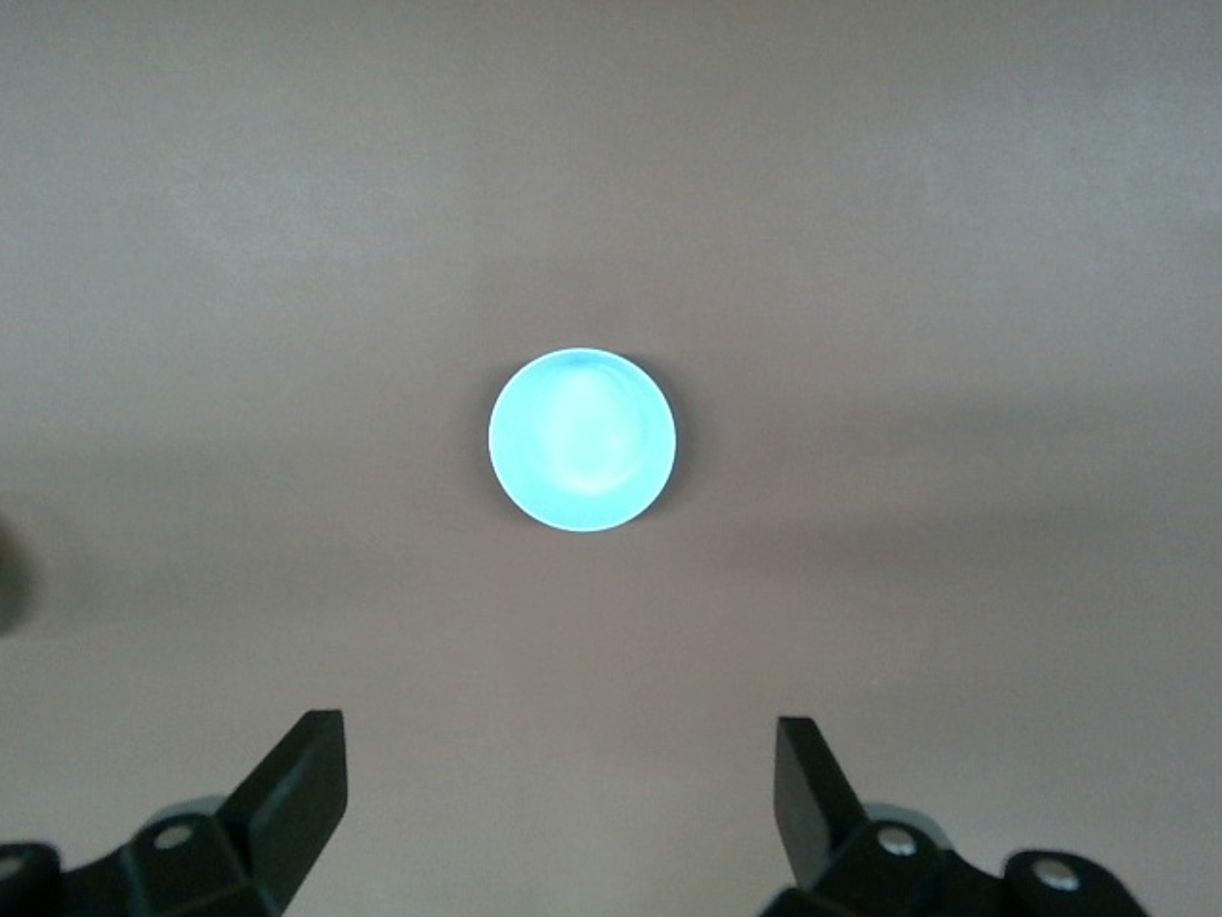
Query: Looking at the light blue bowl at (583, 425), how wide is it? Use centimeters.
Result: Around 12.3 centimeters across.
